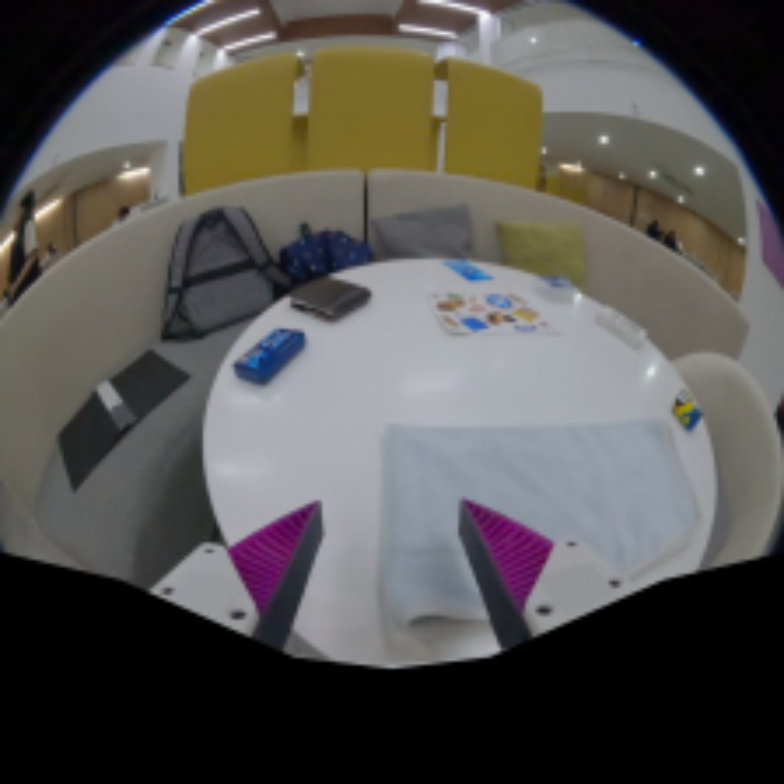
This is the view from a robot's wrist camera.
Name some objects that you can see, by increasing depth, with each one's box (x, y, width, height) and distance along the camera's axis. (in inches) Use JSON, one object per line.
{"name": "light blue towel", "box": [382, 420, 318, 203], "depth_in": 9.0}
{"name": "blue tissue pack", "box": [234, 329, 70, 56], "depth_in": 14.2}
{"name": "dark brown wallet", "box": [290, 276, 81, 46], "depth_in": 18.5}
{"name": "white box", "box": [595, 308, 53, 42], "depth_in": 19.0}
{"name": "sticker sheet", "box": [427, 294, 129, 42], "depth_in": 19.4}
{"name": "blue card", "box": [444, 259, 50, 21], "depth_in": 26.0}
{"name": "gray backpack", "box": [161, 206, 129, 134], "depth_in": 34.3}
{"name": "yellow green pillow", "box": [497, 224, 91, 63], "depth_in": 42.3}
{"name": "gray pillow", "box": [371, 203, 101, 56], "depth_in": 42.9}

